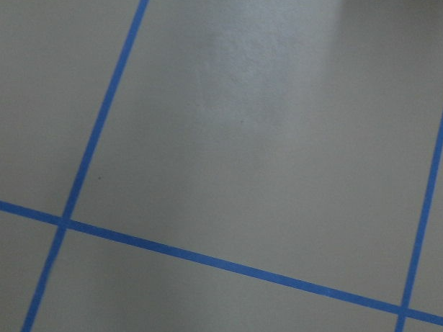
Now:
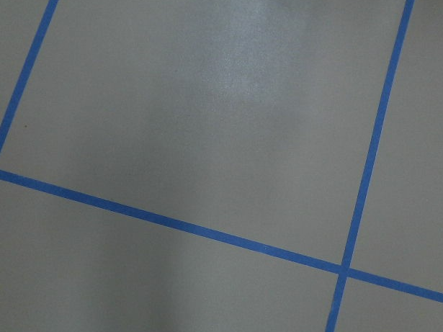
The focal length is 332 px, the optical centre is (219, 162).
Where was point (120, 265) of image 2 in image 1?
[193, 311]
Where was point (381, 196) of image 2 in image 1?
[436, 237]
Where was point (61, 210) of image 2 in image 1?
[135, 259]
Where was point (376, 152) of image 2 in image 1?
[431, 195]
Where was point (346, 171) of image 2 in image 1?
[403, 214]
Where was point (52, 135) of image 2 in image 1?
[125, 186]
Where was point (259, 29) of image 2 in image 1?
[317, 78]
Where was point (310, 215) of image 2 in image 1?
[371, 258]
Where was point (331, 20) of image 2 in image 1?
[385, 68]
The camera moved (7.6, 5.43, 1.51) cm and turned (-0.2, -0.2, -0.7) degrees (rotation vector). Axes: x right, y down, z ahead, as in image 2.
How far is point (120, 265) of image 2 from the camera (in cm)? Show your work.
Match in image 1: (193, 311)
Lens distortion: small
With the camera's turn undone = (193, 311) rotated by (0.2, 0.2, 0.7) degrees = (192, 309)
Parallax in x = 192 - 120 = 72 px
Pixels from centre = 192 - 219 = -27 px
Depth = (focal length * move right - pixels from centre * move ahead) / parallax = (332 * 7.6 - (-27) * 1.51) / 72 = (2523.2 - (-40.77)) / 72 = 2563.97 / 72 = 35.6 cm
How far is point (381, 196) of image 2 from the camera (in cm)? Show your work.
Match in image 1: (436, 237)
Lens distortion: small
With the camera's turn undone = (436, 237) rotated by (0.2, 0.2, 0.7) degrees = (437, 239)
Parallax in x = 437 - 381 = 56 px
Pixels from centre = 437 - 219 = 218 px
Depth = (focal length * move right - pixels from centre * move ahead) / parallax = (332 * 7.6 - 218 * 1.51) / 56 = (2523.2 - 329.18) / 56 = 2194.02 / 56 = 39.2 cm
